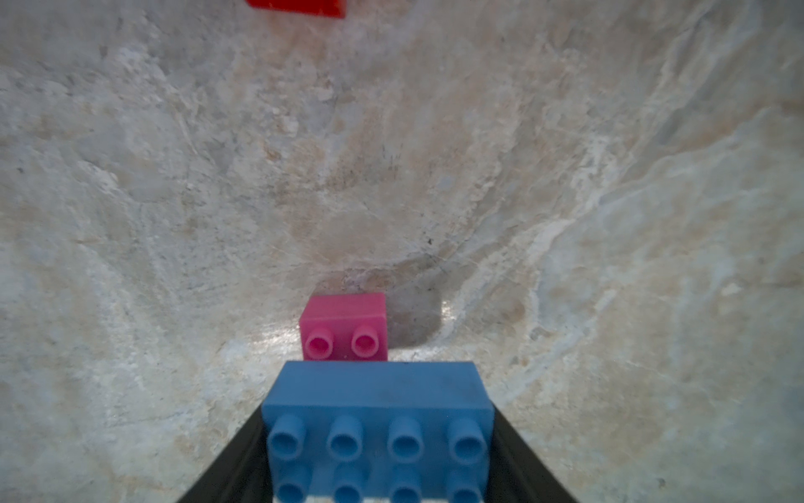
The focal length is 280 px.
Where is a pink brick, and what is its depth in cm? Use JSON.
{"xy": [344, 325], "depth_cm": 10.0}
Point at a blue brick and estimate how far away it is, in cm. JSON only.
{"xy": [377, 401], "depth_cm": 7.7}
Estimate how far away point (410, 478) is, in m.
0.08
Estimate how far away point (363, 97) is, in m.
0.10
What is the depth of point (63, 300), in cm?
11.8
